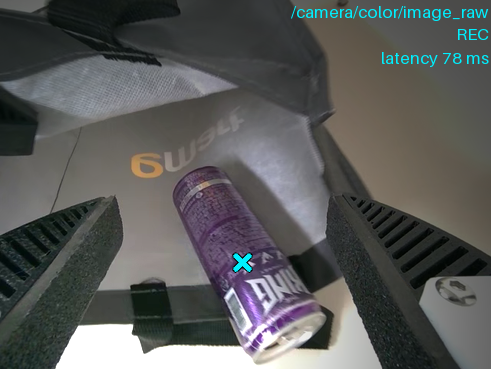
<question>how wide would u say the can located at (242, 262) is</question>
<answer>Approximately 5.9 cm.</answer>
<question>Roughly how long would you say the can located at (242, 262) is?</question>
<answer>Approximately 17.3 cm.</answer>
